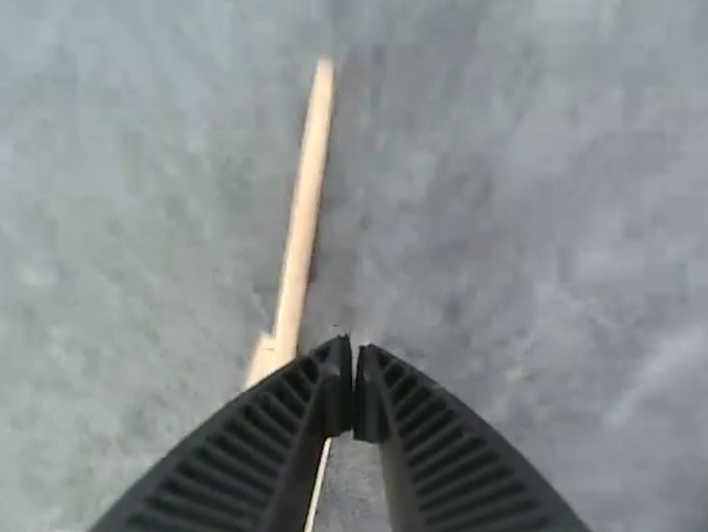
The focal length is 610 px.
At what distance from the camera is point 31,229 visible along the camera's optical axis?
0.183m

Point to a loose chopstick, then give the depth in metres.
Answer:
[306,208], 0.162 metres

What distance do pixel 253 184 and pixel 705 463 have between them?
13.0 centimetres

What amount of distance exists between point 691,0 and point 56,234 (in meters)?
0.178

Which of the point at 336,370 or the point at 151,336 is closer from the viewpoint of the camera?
the point at 336,370

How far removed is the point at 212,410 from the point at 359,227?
2.41 inches

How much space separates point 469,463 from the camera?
0.315 ft

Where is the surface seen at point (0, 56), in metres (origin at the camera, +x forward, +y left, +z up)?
(0.193, 0.106, 0.063)

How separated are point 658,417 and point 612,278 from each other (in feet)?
0.110

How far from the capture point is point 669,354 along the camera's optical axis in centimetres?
13.8

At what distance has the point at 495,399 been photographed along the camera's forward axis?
14.7cm

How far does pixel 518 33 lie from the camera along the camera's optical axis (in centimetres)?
15.2

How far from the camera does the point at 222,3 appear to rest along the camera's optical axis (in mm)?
176

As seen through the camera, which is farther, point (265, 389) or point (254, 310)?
point (254, 310)

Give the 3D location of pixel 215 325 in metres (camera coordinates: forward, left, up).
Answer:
(0.166, 0.037, -0.016)

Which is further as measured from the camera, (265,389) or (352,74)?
(352,74)

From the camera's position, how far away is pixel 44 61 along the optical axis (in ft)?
0.618

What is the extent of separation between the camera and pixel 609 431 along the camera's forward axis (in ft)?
0.459
